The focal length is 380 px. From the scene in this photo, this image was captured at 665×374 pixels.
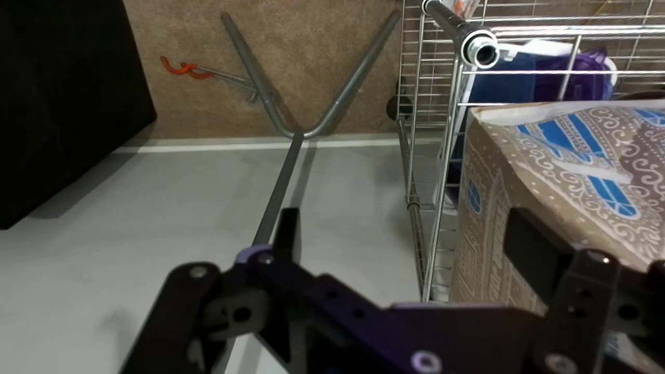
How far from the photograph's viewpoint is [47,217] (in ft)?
3.695

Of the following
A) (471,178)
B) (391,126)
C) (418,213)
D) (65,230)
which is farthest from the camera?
(391,126)

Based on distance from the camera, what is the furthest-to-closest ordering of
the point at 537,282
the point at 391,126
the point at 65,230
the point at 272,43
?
the point at 391,126, the point at 272,43, the point at 65,230, the point at 537,282

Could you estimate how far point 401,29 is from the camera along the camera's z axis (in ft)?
4.116

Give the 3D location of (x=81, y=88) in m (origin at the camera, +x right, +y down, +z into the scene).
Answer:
(-0.733, -0.289, 1.103)

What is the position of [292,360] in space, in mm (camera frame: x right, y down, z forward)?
(-12, 47, 103)

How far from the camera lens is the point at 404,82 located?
1336mm

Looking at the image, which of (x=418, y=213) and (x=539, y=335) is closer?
(x=539, y=335)

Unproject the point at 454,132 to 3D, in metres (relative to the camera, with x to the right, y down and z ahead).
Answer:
(0.124, -0.058, 0.397)

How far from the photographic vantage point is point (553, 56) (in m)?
0.500

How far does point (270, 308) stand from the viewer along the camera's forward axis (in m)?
0.117

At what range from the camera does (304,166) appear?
1.295 meters

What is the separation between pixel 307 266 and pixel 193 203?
475 mm

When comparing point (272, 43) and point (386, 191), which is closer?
point (386, 191)

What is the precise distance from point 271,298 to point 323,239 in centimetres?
84.2

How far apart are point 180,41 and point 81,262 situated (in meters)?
0.808

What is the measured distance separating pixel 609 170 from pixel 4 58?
1.156 m

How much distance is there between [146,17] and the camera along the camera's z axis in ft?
4.255

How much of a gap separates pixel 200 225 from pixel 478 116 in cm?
87.3

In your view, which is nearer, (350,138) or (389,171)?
(389,171)

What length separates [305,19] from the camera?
4.191ft

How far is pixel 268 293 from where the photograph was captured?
10.6cm

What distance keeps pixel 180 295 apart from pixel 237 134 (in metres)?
1.494
